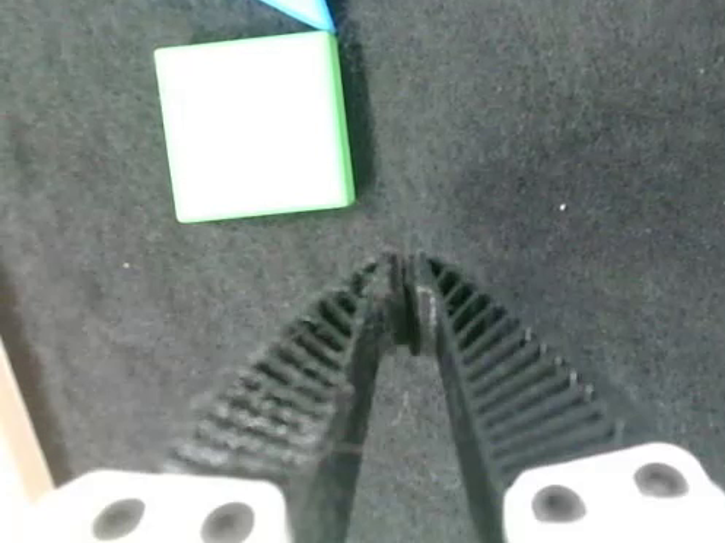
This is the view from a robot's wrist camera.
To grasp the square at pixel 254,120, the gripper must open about 4 centimetres.
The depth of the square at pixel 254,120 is 13 centimetres.
